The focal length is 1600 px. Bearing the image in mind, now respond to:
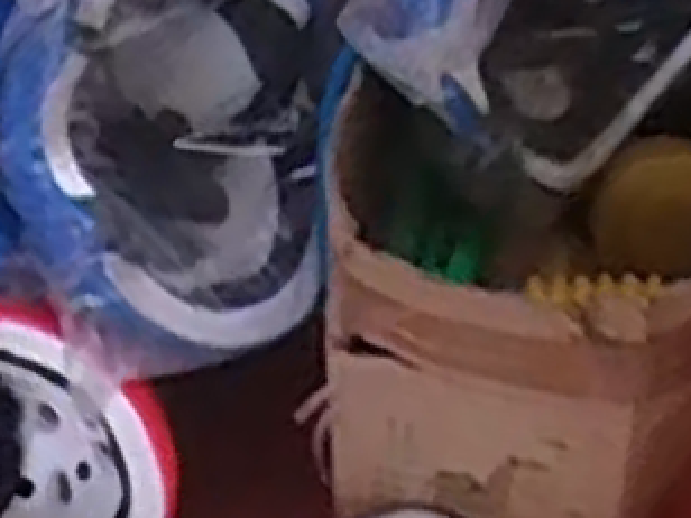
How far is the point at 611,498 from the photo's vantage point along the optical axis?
0.885 m

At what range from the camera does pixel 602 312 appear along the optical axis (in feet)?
2.602

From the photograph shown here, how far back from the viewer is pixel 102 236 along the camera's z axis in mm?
868

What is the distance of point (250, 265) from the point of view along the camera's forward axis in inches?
37.92

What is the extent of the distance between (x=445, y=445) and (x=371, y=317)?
0.088 metres

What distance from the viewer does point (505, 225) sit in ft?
3.186

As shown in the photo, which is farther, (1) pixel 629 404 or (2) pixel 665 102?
(2) pixel 665 102

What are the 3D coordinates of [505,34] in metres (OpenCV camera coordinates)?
(0.104, -0.146, 1.036)

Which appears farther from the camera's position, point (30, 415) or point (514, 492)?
point (30, 415)

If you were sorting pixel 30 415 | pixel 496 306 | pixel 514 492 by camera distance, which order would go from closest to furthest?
pixel 496 306 < pixel 514 492 < pixel 30 415

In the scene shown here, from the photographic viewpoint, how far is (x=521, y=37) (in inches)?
40.82

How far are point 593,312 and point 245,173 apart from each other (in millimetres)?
293

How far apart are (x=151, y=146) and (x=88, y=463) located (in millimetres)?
205

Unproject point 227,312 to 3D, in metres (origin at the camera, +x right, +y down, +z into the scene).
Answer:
(-0.068, 0.031, 0.932)

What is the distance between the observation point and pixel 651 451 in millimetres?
882

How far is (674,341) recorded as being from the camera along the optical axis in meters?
0.807

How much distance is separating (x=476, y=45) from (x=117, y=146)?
22.0cm

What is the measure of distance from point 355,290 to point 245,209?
6.07 inches

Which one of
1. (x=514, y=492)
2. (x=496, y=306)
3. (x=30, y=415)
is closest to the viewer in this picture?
(x=496, y=306)

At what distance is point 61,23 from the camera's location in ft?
2.808

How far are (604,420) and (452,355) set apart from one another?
0.291 feet

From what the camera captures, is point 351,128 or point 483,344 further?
point 351,128

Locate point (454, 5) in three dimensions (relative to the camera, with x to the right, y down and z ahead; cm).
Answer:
(5.7, -13.2, 82.8)
